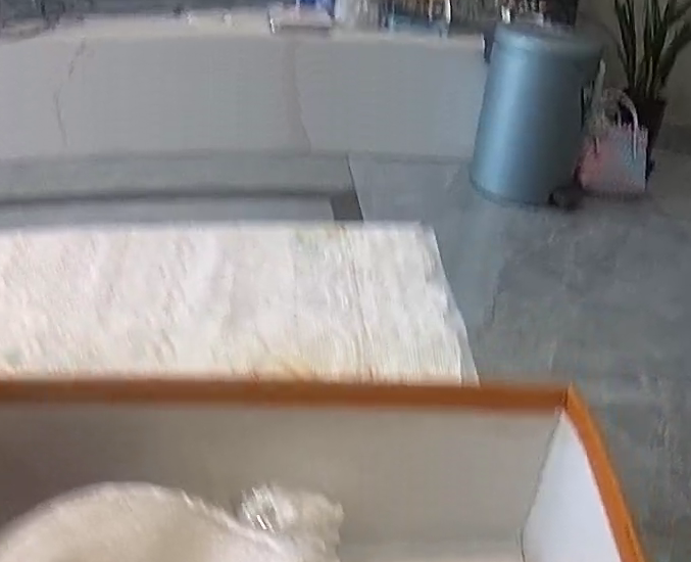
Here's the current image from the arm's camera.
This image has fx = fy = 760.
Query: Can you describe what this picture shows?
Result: A white box with an orange rim holds something pale and soft in the foreground, with a whitish textured covering behind it and, across a grey floor, a cylindrical container, a small pink bag and a leafy plant.
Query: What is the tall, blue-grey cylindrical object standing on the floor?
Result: A trash bin.
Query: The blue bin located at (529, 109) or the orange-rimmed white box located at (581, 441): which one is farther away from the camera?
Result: blue bin
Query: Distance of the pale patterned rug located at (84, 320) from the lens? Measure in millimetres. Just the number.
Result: 556
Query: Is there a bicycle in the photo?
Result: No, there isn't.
